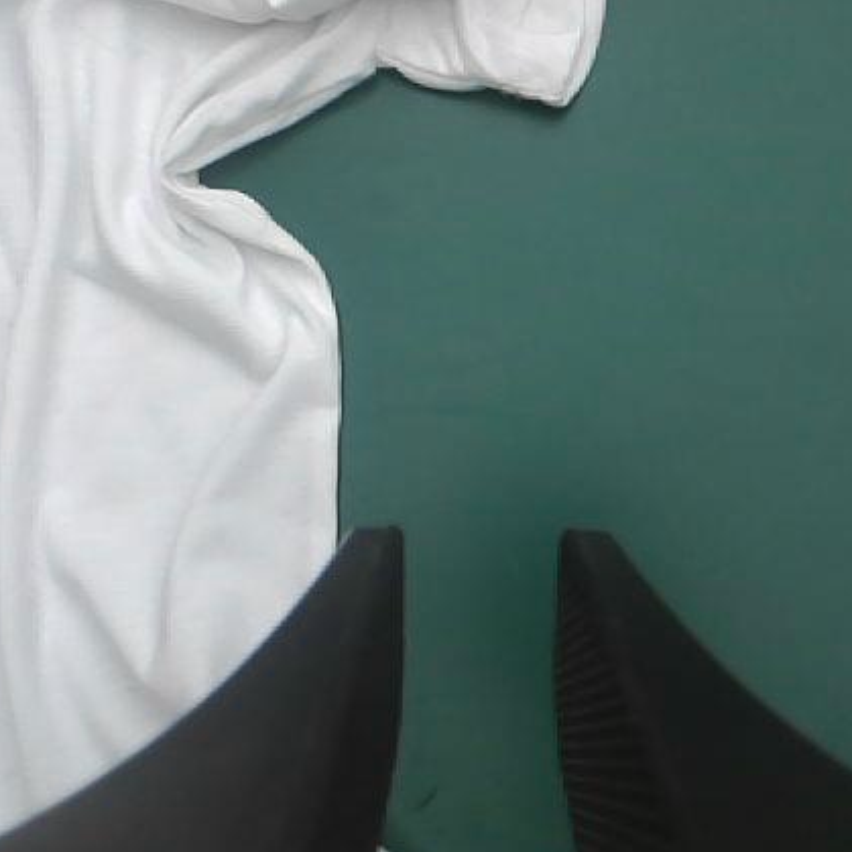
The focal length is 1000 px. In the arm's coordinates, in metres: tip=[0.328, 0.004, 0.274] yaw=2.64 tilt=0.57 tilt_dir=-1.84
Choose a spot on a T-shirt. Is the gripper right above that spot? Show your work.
T-shirt: pixel (78, 342)
Where the gripper would land: (555, 564)
Offset right in the picture ≈ -0.156 m
Offset up in the picture ≈ 0.067 m
Picture right, in the arm's axes = (cos(yaw), sin(yaw)) = (cos(2.64), sin(2.64)) = (-0.877, 0.481)
Picture up, in the arm's axes = (-sin(yaw), cos(yaw)) = (-0.481, -0.877)
Move = offset right × picture right + offset up × picture up = -0.156 × (-0.877, 0.481) + 0.067 × (-0.481, -0.877) = (0.105, -0.134) m
Goal = tip + move = (0.328, 0.004) + (0.105, -0.134) = (0.433, -0.130) m
Length of the move = √(0.105² + (-0.134)²) = 0.170 m
Lined up (within 0.02 m)? 0.170 ≥ 0.02, so no
